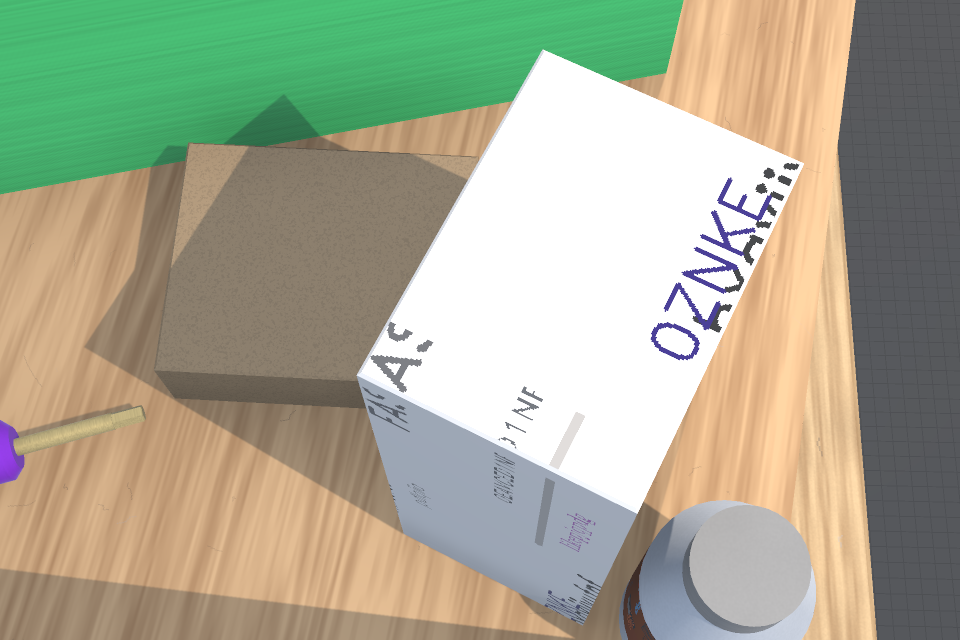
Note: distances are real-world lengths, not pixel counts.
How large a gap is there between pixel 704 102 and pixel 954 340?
3.037 ft

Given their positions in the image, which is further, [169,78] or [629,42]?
[629,42]

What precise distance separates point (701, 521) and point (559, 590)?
2.19 inches

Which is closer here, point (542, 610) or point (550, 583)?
point (550, 583)

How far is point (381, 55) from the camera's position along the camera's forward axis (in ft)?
1.452

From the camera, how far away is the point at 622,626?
41.4cm

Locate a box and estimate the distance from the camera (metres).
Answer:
[293,267], 0.432 metres

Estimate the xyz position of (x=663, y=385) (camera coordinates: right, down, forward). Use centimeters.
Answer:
(3.8, 1.4, 27.5)

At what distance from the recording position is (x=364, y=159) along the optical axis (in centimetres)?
44.5

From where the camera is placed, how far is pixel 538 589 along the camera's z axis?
15.83 inches

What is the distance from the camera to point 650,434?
272 millimetres

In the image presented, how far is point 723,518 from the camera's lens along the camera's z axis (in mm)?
333

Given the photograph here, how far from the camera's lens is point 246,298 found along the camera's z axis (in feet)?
1.405

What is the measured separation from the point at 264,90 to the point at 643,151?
0.192 m

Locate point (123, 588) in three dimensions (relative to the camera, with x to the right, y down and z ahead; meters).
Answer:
(-0.114, 0.086, 0.428)

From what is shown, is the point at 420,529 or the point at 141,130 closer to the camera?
the point at 420,529

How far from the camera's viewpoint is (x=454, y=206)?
0.290 meters

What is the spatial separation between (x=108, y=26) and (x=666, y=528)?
21.9cm
